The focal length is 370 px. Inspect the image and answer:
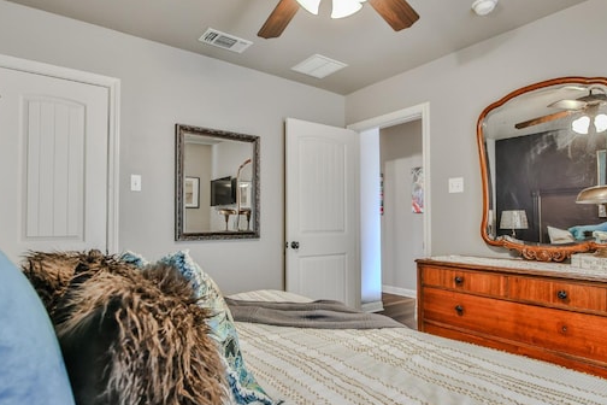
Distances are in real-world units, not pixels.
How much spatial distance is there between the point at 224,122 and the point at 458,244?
2.25 meters

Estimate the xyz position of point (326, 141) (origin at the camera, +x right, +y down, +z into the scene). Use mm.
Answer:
(235, -617, 3770)

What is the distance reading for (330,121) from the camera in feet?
13.4

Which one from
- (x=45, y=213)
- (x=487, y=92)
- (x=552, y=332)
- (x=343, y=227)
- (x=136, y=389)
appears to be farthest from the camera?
(x=343, y=227)

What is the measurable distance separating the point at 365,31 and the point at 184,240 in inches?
84.0

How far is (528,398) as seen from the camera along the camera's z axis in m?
0.95

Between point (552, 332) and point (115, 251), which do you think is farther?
point (115, 251)

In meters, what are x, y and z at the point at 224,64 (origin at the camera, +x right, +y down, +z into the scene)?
(-0.71, -1.23, 3.29)

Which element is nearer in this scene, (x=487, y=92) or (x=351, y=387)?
(x=351, y=387)

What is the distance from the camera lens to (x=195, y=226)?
3059 millimetres

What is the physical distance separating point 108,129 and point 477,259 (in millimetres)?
2838

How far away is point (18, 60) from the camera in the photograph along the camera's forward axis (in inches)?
93.5

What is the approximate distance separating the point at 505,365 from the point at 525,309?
117cm

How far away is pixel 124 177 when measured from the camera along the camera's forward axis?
9.03ft

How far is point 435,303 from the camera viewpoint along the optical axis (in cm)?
263

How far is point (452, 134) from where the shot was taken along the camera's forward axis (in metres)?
3.15

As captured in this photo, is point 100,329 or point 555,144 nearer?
point 100,329

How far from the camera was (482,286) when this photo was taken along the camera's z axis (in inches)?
92.7

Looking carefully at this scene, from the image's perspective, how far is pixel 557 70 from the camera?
2.57m

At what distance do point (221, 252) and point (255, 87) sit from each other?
1.57 metres

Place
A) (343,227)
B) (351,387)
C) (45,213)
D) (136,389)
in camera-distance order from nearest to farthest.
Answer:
(136,389)
(351,387)
(45,213)
(343,227)

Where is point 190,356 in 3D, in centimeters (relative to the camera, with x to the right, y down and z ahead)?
(-16, 22, 51)

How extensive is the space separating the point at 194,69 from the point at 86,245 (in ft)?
5.41
